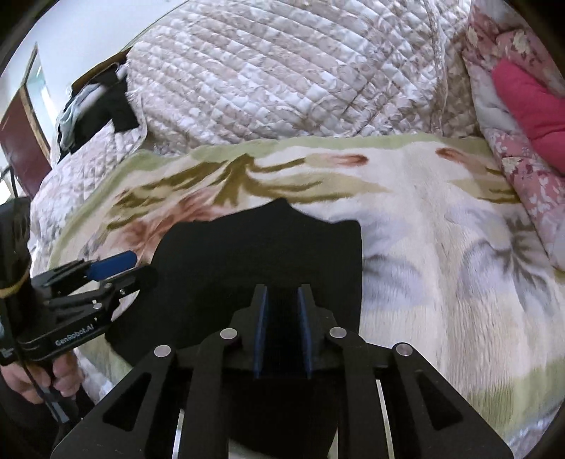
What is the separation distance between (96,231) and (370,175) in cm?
50.2

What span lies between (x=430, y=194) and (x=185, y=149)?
0.589 meters

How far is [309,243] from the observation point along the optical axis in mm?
195

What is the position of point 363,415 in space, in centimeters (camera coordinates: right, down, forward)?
(2.2, 4.8, 4.1)

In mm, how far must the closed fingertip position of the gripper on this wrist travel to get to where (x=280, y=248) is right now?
68

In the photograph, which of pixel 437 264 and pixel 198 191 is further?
pixel 198 191

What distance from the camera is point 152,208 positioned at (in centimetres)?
36.3

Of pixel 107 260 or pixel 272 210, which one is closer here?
pixel 107 260

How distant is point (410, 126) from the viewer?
35.2 centimetres

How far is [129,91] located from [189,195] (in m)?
0.491

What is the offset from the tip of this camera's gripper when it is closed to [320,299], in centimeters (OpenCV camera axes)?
(2.8, 1.0, 2.6)

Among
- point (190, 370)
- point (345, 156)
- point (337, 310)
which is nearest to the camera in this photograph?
point (190, 370)

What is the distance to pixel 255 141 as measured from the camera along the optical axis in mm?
418

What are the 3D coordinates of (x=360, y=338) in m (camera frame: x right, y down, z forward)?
(0.031, 0.040, 0.075)

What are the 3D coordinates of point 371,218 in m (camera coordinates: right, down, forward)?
(0.098, -0.019, 0.221)

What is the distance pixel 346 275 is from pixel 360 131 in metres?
0.359

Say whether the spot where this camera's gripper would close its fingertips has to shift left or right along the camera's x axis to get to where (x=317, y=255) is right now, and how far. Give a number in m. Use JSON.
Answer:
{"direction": "right", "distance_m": 0.030}

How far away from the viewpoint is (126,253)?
182mm

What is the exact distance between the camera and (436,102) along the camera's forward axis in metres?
0.287

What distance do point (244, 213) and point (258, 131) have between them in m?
0.297

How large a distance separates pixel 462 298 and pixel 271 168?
31.9 cm

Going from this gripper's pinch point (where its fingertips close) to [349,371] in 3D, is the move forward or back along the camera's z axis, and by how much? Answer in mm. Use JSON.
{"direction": "back", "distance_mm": 71}

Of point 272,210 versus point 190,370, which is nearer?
point 190,370

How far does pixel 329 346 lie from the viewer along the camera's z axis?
0.244 feet

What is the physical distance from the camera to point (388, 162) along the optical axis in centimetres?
29.2

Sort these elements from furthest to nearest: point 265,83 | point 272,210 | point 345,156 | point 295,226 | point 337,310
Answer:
point 265,83
point 345,156
point 272,210
point 295,226
point 337,310

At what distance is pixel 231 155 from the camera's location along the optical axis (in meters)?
0.424
